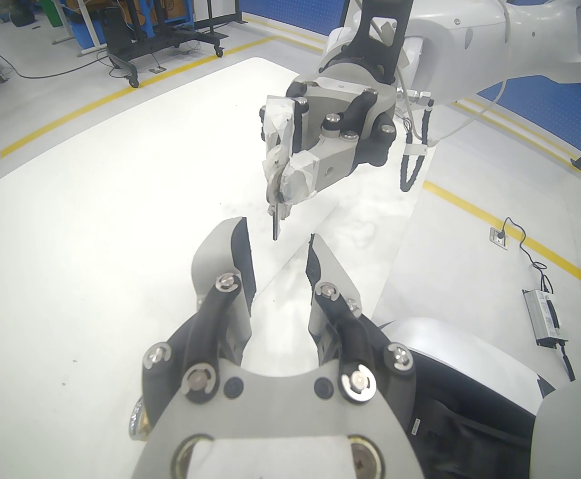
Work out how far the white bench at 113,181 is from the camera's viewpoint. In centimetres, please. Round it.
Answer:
34 centimetres.
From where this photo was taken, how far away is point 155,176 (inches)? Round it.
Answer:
14 inches.
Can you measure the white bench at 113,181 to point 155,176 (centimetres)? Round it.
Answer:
6 centimetres.
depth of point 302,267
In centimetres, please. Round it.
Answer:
31 centimetres.
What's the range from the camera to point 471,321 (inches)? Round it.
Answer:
38 inches.
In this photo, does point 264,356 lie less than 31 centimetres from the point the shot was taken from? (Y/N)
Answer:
Y.
